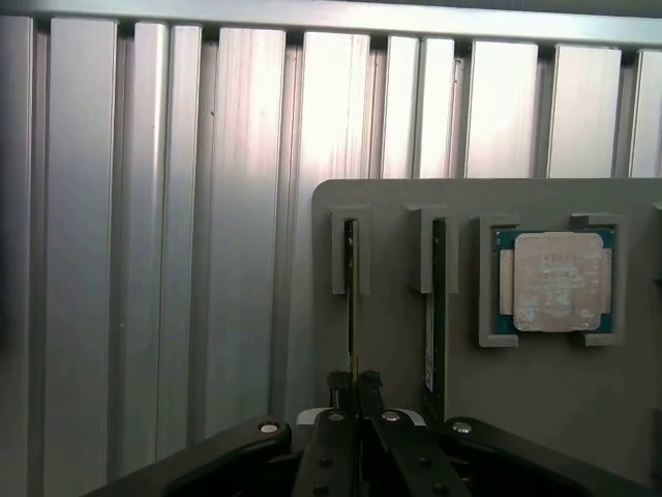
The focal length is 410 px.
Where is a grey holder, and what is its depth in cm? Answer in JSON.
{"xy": [539, 404], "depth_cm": 19.0}
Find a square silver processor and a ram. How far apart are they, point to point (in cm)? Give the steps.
Square silver processor: at (558, 280), depth ≈ 17.5 cm
Ram: at (353, 300), depth ≈ 16.4 cm
Gap across the image ≈ 8.9 cm
Depth gap = 17.5 - 16.4 = 1.1 cm
Total distance = √(gap across the image² + depth gap²) = √(8.9² + 1.1²) = 9.0 cm
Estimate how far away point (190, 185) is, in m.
0.19
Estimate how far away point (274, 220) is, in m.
0.20
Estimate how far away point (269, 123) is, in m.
0.19
